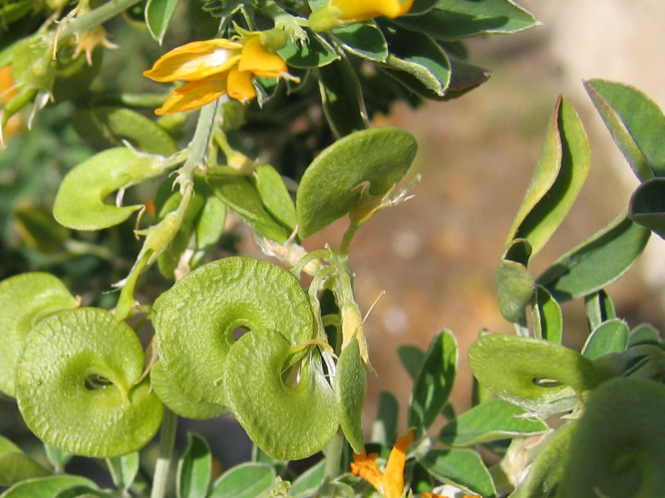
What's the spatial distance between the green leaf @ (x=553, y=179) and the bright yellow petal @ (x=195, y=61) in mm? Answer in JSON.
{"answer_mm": 35}

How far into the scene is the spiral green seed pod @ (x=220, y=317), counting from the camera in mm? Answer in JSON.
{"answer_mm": 95}

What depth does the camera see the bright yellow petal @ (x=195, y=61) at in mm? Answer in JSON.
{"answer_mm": 95}

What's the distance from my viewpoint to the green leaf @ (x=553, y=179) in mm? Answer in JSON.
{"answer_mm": 98}

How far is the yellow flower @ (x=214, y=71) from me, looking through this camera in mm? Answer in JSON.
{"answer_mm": 94}

